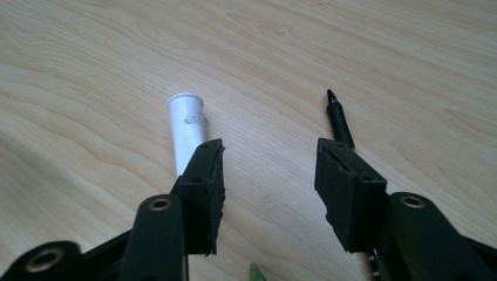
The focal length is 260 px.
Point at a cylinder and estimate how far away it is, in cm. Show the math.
Pixel: (189, 131)
Edges: (173, 135), (205, 131)
Size in the image = sqrt((205 - 173)**2 + (135 - 131)**2) = 32 px
Real size ~ 2.1 cm
Distance from the camera = focal length * real size / size in the image = 260 * 2.1 / 32 = 17.1 cm
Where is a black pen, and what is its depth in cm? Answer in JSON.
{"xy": [339, 121], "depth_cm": 18.4}
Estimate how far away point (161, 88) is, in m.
0.215
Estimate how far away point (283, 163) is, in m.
0.179
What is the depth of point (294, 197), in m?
0.166
